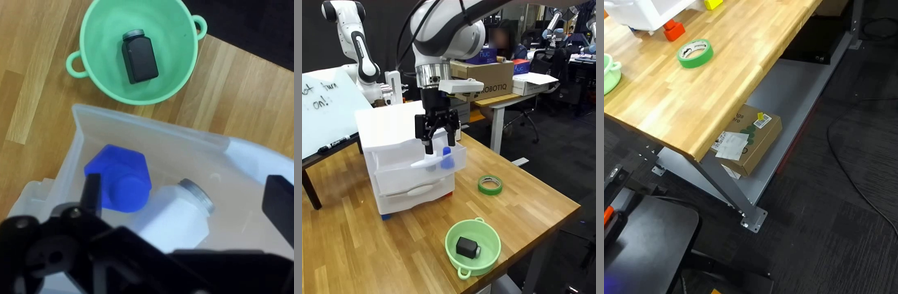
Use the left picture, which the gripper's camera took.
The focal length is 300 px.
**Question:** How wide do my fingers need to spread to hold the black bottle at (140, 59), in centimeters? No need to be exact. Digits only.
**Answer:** 4

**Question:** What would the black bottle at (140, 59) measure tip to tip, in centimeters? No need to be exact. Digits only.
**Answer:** 7

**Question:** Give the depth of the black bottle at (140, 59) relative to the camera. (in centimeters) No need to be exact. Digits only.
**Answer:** 41

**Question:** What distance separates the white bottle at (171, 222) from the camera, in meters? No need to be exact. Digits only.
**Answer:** 0.19

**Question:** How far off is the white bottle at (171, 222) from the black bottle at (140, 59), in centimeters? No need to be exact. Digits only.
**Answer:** 27

